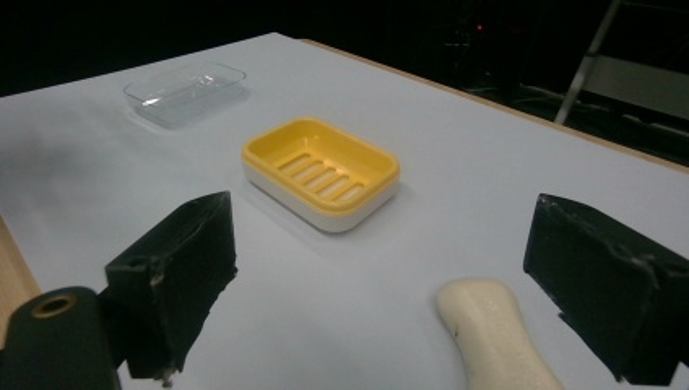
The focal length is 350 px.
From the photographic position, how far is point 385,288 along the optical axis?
0.253 m

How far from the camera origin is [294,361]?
0.211m

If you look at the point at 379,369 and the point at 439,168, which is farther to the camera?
the point at 439,168

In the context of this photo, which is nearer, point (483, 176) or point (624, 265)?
point (624, 265)

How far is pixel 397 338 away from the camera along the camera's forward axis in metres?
0.225

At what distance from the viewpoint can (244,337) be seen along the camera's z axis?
222mm

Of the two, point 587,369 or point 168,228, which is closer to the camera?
point 168,228

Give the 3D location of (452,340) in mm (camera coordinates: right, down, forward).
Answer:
(69, 93, 225)

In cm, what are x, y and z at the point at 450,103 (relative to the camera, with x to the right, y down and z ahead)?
(14.8, -12.7, 48.9)

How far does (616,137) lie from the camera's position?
1.713 m

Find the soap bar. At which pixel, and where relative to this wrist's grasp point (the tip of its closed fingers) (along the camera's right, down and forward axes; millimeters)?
(491, 325), offset (74, 67, 86)

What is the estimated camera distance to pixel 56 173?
1.110ft

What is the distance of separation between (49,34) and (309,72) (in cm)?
52.7

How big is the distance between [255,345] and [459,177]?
0.246 metres

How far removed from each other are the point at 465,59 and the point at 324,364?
205.0 cm

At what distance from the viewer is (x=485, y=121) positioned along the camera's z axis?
45.2cm

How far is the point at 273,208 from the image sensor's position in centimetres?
31.2
